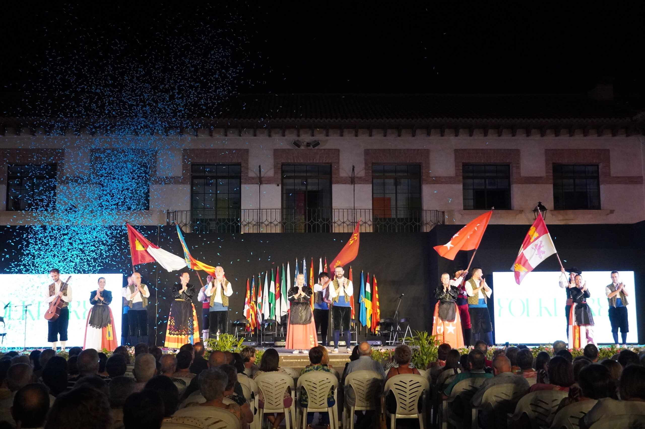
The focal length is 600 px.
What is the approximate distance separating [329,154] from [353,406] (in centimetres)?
1111

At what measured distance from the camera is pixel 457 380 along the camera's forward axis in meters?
5.51

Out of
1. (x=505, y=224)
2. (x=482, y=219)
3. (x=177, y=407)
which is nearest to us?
(x=177, y=407)

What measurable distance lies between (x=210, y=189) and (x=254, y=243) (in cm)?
241

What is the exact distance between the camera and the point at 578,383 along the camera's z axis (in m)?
4.27

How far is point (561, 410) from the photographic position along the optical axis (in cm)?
389

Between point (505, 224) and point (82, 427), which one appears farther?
point (505, 224)

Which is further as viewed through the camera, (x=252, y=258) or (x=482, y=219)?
(x=252, y=258)

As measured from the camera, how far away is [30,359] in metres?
6.13

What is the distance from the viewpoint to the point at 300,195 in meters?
16.5

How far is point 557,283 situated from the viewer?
44.1 feet

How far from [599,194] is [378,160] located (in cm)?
621

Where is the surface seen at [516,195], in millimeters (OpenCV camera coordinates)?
(5294, -518, 16422)

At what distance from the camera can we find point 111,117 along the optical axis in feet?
51.8

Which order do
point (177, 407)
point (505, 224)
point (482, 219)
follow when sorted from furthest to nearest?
point (505, 224), point (482, 219), point (177, 407)

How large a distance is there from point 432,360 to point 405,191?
8965 millimetres

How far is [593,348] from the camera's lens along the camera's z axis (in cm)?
656

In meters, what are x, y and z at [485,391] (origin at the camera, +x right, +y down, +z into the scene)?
(1.30, 1.41, 4.81)

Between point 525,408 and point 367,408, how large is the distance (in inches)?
77.2

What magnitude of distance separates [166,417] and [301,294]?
23.4 feet

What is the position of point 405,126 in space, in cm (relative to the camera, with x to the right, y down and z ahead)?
(226, -239, 1645)

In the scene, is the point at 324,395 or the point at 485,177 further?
the point at 485,177

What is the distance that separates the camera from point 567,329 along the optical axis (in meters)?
12.2
